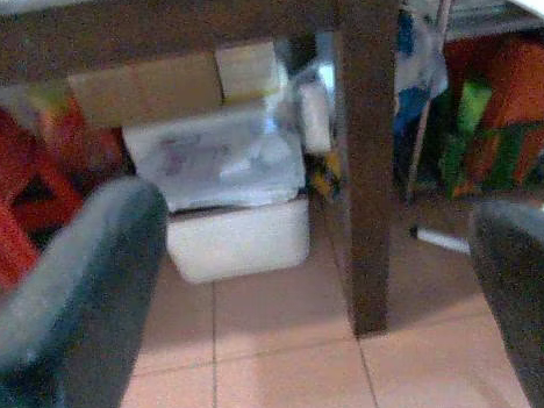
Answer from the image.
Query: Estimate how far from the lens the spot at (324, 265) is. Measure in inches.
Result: 42.2 inches
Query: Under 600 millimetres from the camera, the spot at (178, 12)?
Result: yes
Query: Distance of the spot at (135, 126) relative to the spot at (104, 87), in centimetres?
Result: 10.7 centimetres
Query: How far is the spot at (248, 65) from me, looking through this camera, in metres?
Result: 1.038 metres
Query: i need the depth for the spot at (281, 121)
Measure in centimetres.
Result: 105.2 centimetres
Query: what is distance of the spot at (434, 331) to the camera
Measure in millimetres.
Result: 917 millimetres
